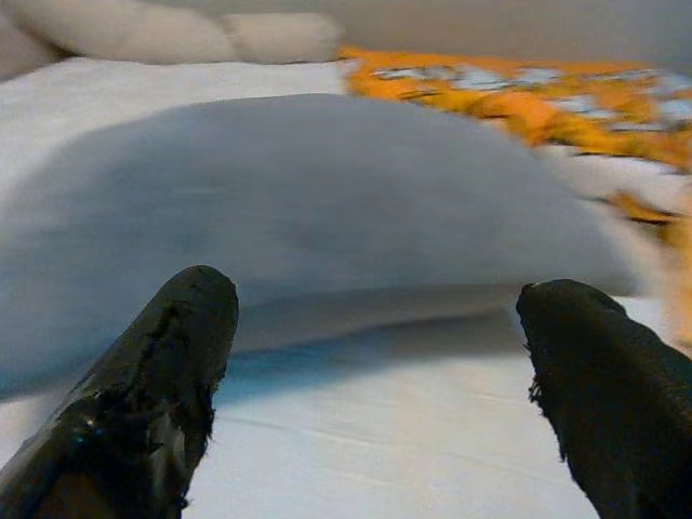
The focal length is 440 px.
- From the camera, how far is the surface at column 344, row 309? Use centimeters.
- 23.1cm, roughly.
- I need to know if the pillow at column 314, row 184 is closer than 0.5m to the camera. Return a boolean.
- true
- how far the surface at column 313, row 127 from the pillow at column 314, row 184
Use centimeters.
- roughly 4.7cm
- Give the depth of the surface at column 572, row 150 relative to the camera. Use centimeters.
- About 54.7cm from the camera.
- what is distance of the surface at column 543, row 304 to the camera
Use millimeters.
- Roughly 94mm from the viewpoint.
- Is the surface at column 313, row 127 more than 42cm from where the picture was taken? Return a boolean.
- false
